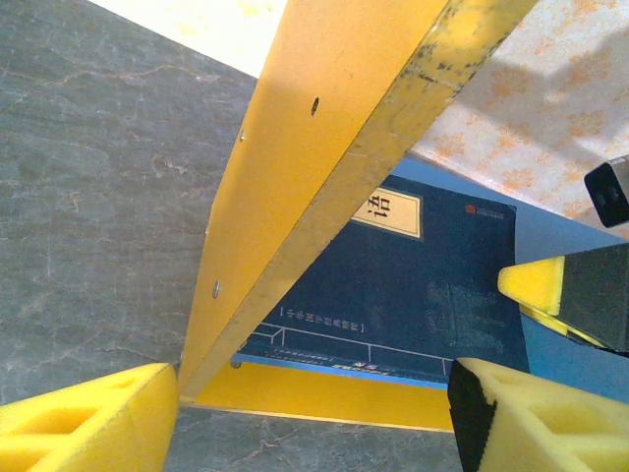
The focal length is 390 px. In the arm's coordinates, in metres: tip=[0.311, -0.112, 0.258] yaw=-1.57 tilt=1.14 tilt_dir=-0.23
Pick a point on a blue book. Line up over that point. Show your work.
Blue book: pixel (400, 299)
Going straight down, the gripper lands at: (163, 468)
Error right in the picture ≈ 0.094 m
Error up in the picture ≈ 0.078 m
Picture right, in the arm's axes = (cos(yaw), sin(yaw)) = (cos(-1.57), sin(-1.57)) = (0.001, -1.000)
Picture up, in the arm's axes = (-sin(yaw), cos(yaw)) = (1.000, 0.001)
Move = error right × picture right + error up × picture up = 0.094 × (0.001, -1.000) + 0.078 × (1.000, 0.001) = (0.078, -0.094) m
Target = tip + move = (0.311, -0.112) + (0.078, -0.094) = (0.389, -0.206) m
Distance to move = √(0.078² + (-0.094)²) = 0.122 m
Lined up already (within 0.02 m)? 0.122 ≥ 0.02, so no
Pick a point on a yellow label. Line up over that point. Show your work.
Yellow label: pixel (389, 210)
Going straight down, the gripper lands at: (163, 468)
Error right in the picture ≈ 0.089 m
Error up in the picture ≈ 0.138 m
Picture right, in the arm's axes = (cos(yaw), sin(yaw)) = (cos(-1.57), sin(-1.57)) = (0.001, -1.000)
Picture up, in the arm's axes = (-sin(yaw), cos(yaw)) = (1.000, 0.001)
Move = error right × picture right + error up × picture up = 0.089 × (0.001, -1.000) + 0.138 × (1.000, 0.001) = (0.138, -0.089) m
Target = tip + move = (0.311, -0.112) + (0.138, -0.089) = (0.449, -0.201) m
Distance to move = √(0.138² + (-0.089)²) = 0.164 m
Lined up already (within 0.02 m)? 0.164 ≥ 0.02, so no
